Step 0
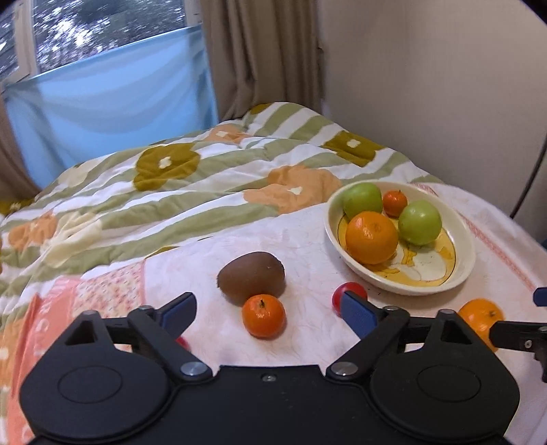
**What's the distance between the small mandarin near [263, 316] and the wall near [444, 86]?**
101.7 centimetres

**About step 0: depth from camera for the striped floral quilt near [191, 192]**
72.5 centimetres

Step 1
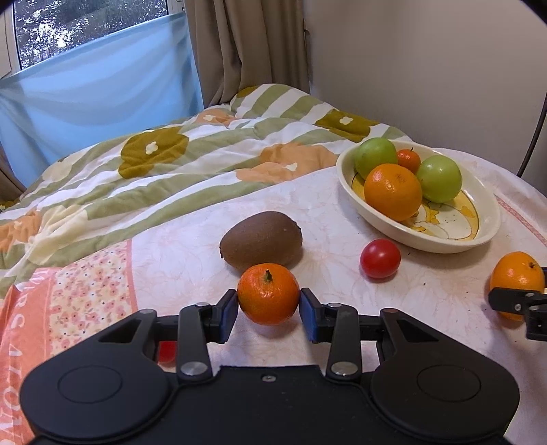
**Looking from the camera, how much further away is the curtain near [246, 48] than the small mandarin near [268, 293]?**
79.0 centimetres

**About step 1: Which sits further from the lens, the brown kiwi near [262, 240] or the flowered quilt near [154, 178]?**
the flowered quilt

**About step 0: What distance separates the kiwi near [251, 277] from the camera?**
23.6 centimetres

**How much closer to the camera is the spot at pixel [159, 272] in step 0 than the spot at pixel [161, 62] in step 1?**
72.8 centimetres

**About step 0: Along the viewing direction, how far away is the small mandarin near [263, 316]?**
21.0 centimetres

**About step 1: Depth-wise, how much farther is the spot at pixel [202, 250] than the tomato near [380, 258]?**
4.8 centimetres

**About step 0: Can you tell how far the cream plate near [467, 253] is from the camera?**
24.0 centimetres

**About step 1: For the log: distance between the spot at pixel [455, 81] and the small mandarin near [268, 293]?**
100.2 centimetres

